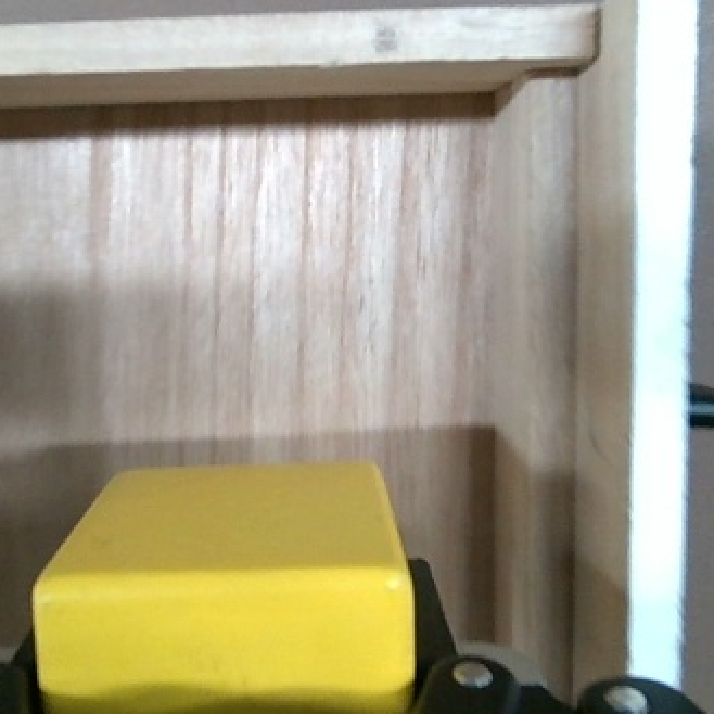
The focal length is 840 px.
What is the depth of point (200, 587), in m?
0.11
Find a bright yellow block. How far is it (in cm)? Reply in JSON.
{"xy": [224, 610], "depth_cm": 11.0}
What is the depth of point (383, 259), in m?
0.19
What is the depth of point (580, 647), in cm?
16.0
